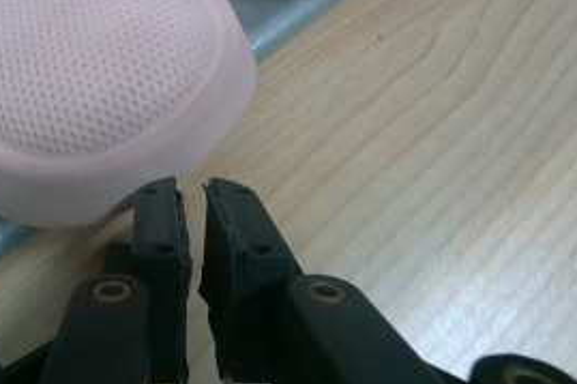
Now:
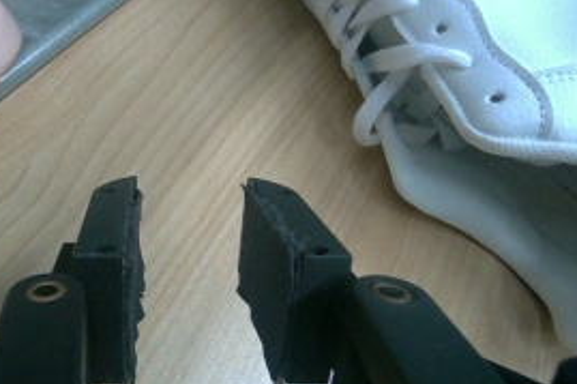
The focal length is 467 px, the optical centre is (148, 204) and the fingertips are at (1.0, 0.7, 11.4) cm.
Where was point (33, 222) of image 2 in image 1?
[449, 94]
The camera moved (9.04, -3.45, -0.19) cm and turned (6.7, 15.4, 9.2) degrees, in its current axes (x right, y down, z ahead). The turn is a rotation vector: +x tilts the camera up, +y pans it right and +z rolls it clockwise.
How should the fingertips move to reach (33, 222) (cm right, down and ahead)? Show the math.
In image 1: (449, 94)
Lens distortion: small
Corrected for the turn = (449, 94) rotated by (-6.7, -15.4, -9.2) degrees = (277, 129)
Parallax in x = 277 - 33 = 244 px
Pixels from centre = 277 - 148 = 129 px
Depth = (focal length · move right - pixels from centre · move ahead) / parallax = (467 · 9.04 - 129 · (-0.19)) / 244 = (4221.68 - (-24.51)) / 244 = 4246.19 / 244 = 17.4 cm
Right of the camera = (x - centre x) · depth / focal length = (33 - 148) · 17.4 / 467 = -4.3 cm
Down from the camera = (y - centre y) · depth / focal length = (222 - 204) · 17.4 / 467 = 0.7 cm
Offset = (right, down, depth) - fingertips = (-4.3, 0.7, 17.4) - (1.0, 0.7, 11.4) = (-5.3, 0.0, 6.0) cm
Would the fingertips close on that exact spot? no
